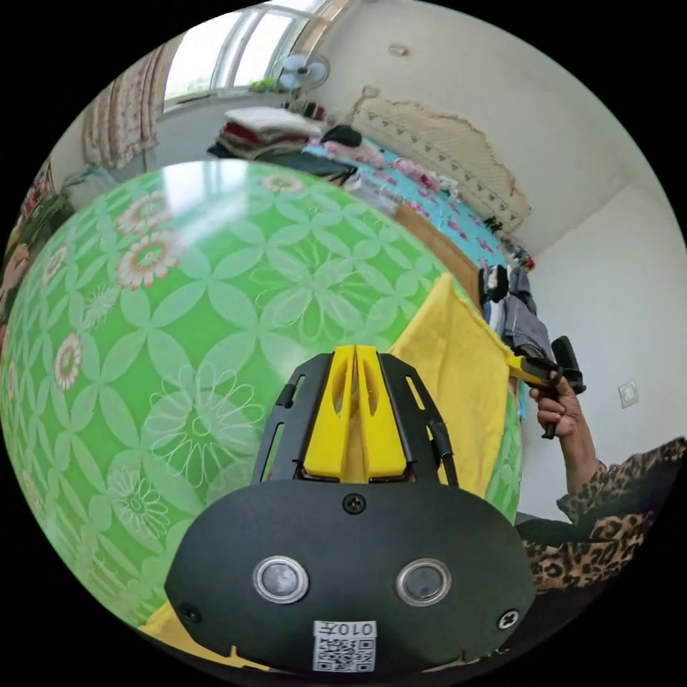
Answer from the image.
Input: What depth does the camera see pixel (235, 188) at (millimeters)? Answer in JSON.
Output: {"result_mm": 211}
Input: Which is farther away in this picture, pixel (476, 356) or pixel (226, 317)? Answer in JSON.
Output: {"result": "pixel (476, 356)"}
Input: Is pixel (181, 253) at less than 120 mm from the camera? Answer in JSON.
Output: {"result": false}
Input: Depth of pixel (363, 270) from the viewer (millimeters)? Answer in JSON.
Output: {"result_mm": 235}
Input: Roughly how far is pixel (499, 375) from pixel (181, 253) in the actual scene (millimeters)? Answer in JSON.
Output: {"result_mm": 450}
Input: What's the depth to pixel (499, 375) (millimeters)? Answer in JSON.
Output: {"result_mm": 261}
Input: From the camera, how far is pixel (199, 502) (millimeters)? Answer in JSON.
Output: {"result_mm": 102}
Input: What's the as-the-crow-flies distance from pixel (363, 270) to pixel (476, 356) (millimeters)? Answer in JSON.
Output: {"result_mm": 201}
